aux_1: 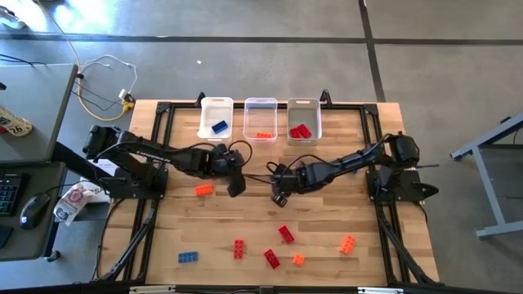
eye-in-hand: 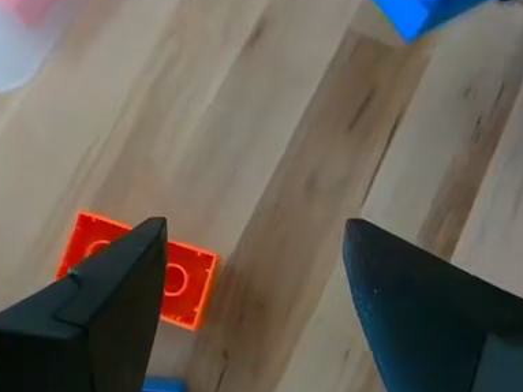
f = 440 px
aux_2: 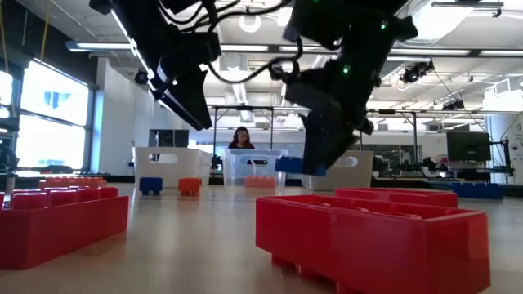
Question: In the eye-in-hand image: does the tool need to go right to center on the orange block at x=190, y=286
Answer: No.

